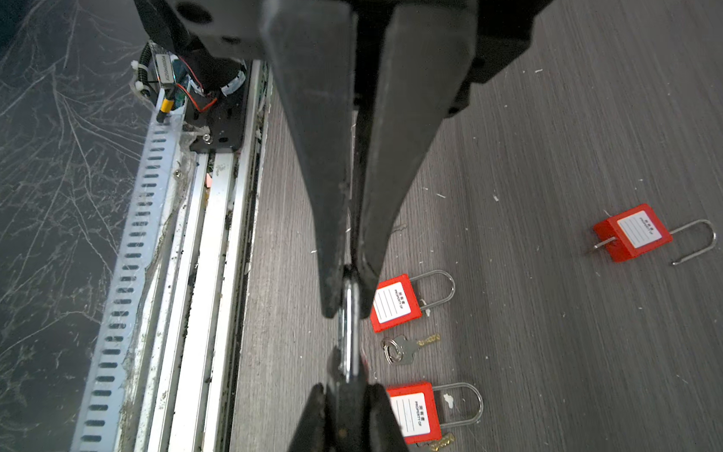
Find the distance between the point at (407, 5) and the camera. (in cm) Roughly is fine. Tell me briefly.
6 centimeters from the camera.
Depth of the point at (222, 258) from the viewer, in cm? Roughly is fine. Tell me briefly.
Around 30 centimeters.
The point at (179, 56) from the point at (222, 258), distance, in cm? Roughly is fine. Tell me briefly.
Roughly 20 centimeters in a straight line.
For this image, determine the depth of the point at (369, 346). (in cm) Roughly is fine. Tell me briefly.
Close to 27 centimeters.
